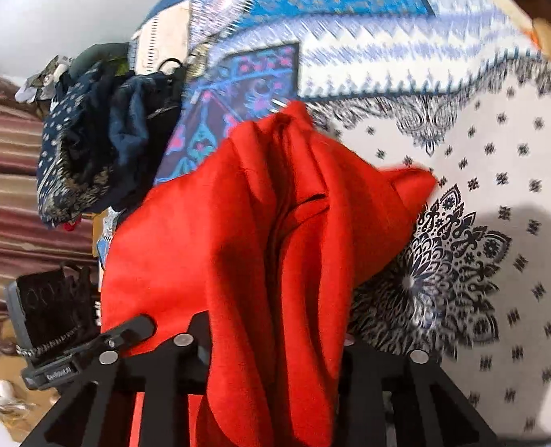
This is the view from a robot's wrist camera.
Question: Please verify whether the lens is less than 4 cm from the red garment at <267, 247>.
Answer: No.

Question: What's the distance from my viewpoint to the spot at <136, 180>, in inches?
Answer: Close to 11.0 in.

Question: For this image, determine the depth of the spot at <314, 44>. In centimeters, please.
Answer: About 17.1 cm.

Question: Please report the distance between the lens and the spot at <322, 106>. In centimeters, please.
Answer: Maybe 17.1 cm.

